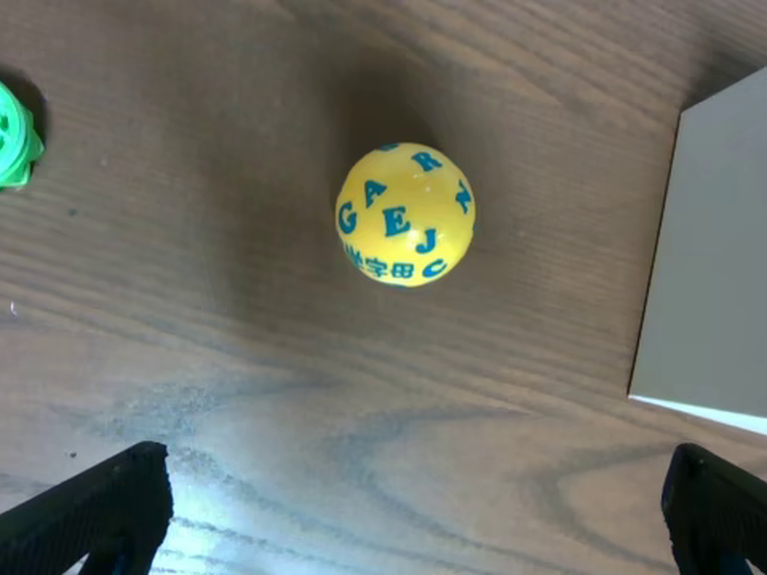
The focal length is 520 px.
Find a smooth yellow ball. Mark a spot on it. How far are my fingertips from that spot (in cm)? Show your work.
Where the fingertips would meet: pixel (404, 471), depth: about 9.5 cm
Smooth yellow ball: pixel (403, 206), depth: about 21.5 cm
Ahead = object depth - fingertip depth = 21.5 - 9.5 = 12.0 cm
Right of the fingertips: about -0.1 cm
Down from the fingertips: about -6.7 cm
Distance = sqrt(ahead^2 + right^2 + down^2) = sqrt(12.0^2 + (-0.1)^2 + (-6.7)^2) = 13.7 cm
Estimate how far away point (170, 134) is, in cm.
25.5
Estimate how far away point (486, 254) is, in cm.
29.2
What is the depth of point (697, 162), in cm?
30.4
